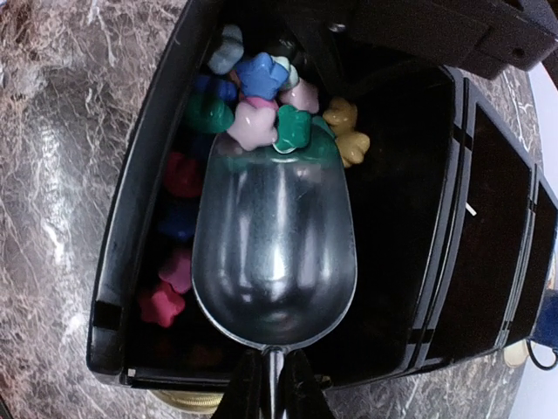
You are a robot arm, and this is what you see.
How much distance separates the camera from pixel (143, 55)? Answer: 0.15 m
Which sits in front relative to the camera, pixel (445, 202) or pixel (37, 85)? Answer: Pixel (445, 202)
What's the camera depth reading for pixel (51, 151)? Answer: 0.14 m
Roughly how far is pixel (143, 55) from pixel (445, 202) in the actual scene? Answer: 0.18 m
From the camera's point of view, which is nearer: pixel (166, 201) or pixel (520, 107)? Answer: Pixel (166, 201)
